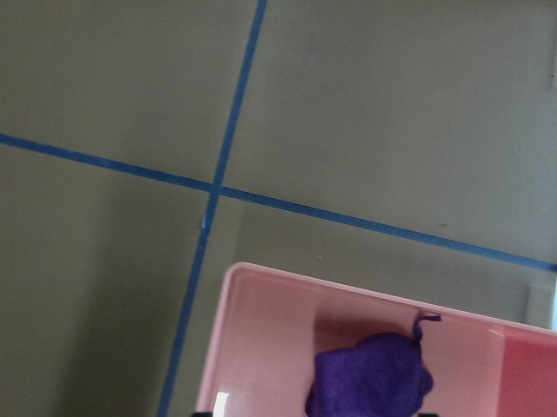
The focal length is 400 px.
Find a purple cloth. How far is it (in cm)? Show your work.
Pixel: (376, 378)
Edges: (315, 366), (423, 366)
Size in the image = 423 - 315 = 108 px
Physical size ≈ 10.5 cm
Depth = focal length × physical size / size in the image = 400 × 10.5 / 108 = 38.9 cm
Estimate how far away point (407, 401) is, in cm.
36.7
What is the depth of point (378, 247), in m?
0.438
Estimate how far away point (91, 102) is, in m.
0.436
